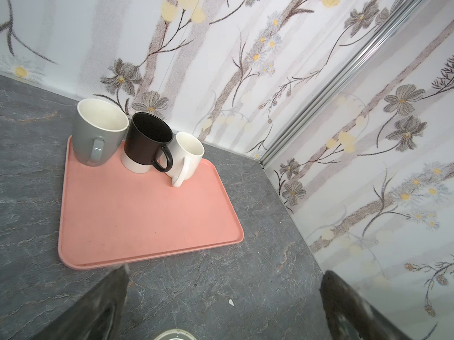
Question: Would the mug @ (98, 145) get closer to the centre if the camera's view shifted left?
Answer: Yes.

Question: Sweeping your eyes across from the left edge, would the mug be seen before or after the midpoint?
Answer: Before.

